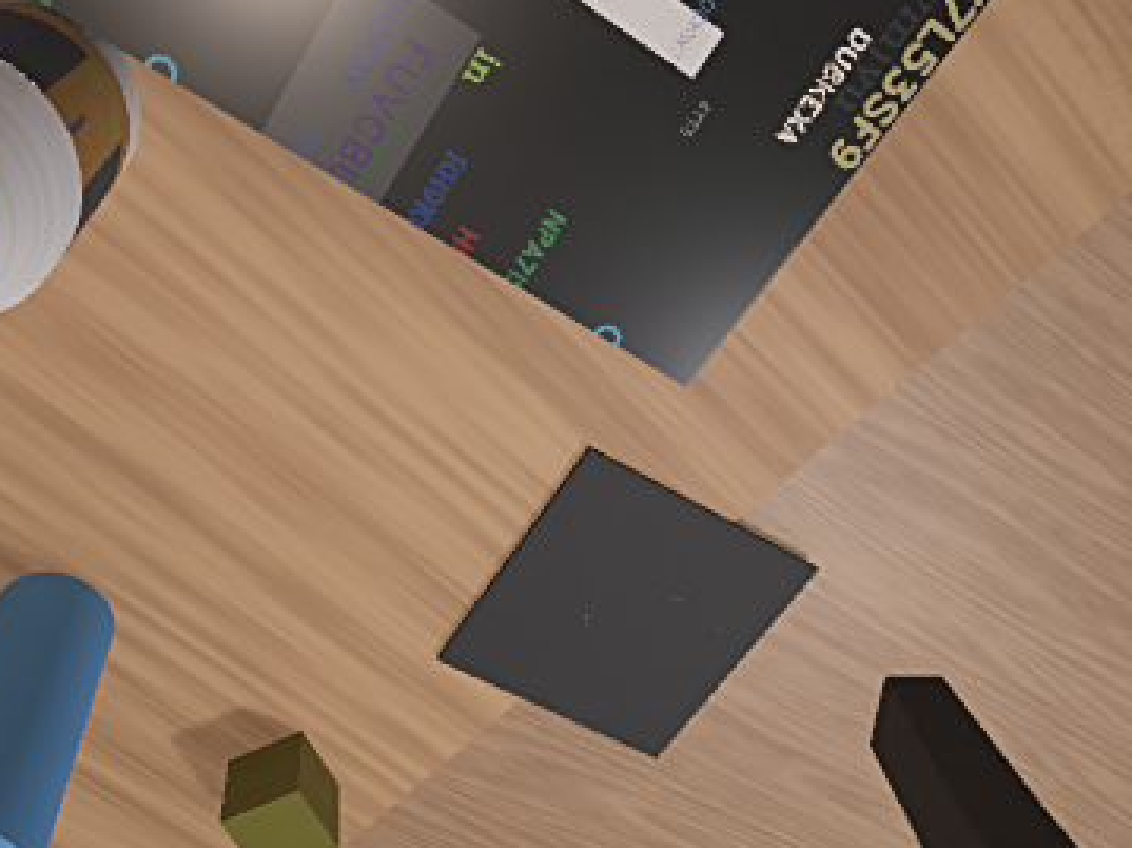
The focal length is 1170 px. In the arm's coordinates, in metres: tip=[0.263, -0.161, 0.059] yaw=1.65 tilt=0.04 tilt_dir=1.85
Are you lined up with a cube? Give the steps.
Cube: at (283, 805)
Spot straight below the gripper: (388, 282)
Offset right in the picture ~ -0.032 m
Offset up in the picture ~ -0.140 m
Picture right, in the arm's axes = (cos(yaw), sin(yaw)) = (cos(1.65), sin(1.65)) = (-0.079, 0.997)
Picture up, in the arm's axes = (-sin(yaw), cos(yaw)) = (-0.997, -0.079)
Move = offset right * picture right + offset up * picture up = -0.032 * (-0.079, 0.997) + (-0.140) * (-0.997, -0.079) = (0.142, -0.021) m
Goal = tip + move = (0.263, -0.161) + (0.142, -0.021) = (0.405, -0.182) m
Distance to move = sqrt(0.142**2 + (-0.021)**2) = 0.144 m
Lined up (within 0.02 m)? 0.144 >= 0.02, so no
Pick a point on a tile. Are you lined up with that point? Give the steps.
Tile: at (624, 605)
Spot straight below the gripper: (388, 282)
Offset right in the picture ~ 0.063 m
Offset up in the picture ~ -0.094 m
Picture right, in the arm's axes = (cos(yaw), sin(yaw)) = (cos(1.65), sin(1.65)) = (-0.079, 0.997)
Picture up, in the arm's axes = (-sin(yaw), cos(yaw)) = (-0.997, -0.079)
Move = offset right * picture right + offset up * picture up = 0.063 * (-0.079, 0.997) + (-0.094) * (-0.997, -0.079) = (0.089, 0.070) m
Goal = tip + move = (0.263, -0.161) + (0.089, 0.070) = (0.352, -0.091) m
Distance to move = sqrt(0.089**2 + 0.070**2) = 0.113 m
Lined up (within 0.02 m)? 0.113 >= 0.02, so no
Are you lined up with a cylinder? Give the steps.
Cylinder: at (11, 754)
Spot straight below the gripper: (388, 282)
Offset right in the picture ~ -0.084 m
Offset up in the picture ~ -0.080 m
Picture right, in the arm's axes = (cos(yaw), sin(yaw)) = (cos(1.65), sin(1.65)) = (-0.079, 0.997)
Picture up, in the arm's axes = (-sin(yaw), cos(yaw)) = (-0.997, -0.079)
Move = offset right * picture right + offset up * picture up = -0.084 * (-0.079, 0.997) + (-0.080) * (-0.997, -0.079) = (0.086, -0.077) m
Goal = tip + move = (0.263, -0.161) + (0.086, -0.077) = (0.349, -0.238) m
Distance to move = sqrt(0.086**2 + (-0.077)**2) = 0.115 m
Lined up (within 0.02 m)? 0.115 >= 0.02, so no
